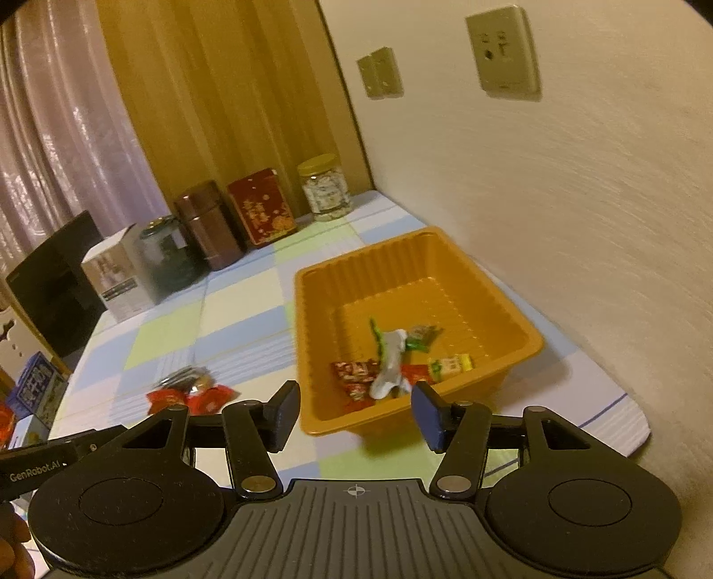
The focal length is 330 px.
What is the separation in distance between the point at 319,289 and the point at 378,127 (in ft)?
1.316

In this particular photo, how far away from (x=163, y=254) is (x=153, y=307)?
0.421 feet

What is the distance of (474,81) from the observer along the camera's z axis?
0.282m

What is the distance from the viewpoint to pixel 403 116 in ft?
1.612

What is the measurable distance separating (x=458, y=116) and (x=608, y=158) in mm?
218

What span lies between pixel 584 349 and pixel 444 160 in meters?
0.320

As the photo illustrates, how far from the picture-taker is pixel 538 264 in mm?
333

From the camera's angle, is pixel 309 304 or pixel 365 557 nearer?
pixel 365 557

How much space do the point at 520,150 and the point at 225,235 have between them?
0.624 metres

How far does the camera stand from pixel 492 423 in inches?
3.32

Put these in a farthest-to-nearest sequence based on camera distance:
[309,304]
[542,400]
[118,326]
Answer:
[118,326]
[309,304]
[542,400]

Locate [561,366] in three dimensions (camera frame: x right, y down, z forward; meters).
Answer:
(0.212, 0.059, 0.292)

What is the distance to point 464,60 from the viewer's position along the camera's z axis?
276 millimetres

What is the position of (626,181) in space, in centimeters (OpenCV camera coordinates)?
(20.2, -9.5, 17.3)

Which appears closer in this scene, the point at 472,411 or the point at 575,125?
the point at 472,411

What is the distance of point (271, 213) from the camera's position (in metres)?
0.706

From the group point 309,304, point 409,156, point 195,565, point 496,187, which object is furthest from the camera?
point 409,156

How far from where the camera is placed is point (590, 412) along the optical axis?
0.243 meters

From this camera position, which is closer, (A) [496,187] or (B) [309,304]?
(A) [496,187]

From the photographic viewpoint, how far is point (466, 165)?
390 millimetres

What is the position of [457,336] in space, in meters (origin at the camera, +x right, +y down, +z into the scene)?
(0.119, 0.031, 0.371)

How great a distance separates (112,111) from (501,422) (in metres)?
1.840

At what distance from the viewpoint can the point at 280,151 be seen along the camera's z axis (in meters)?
0.722
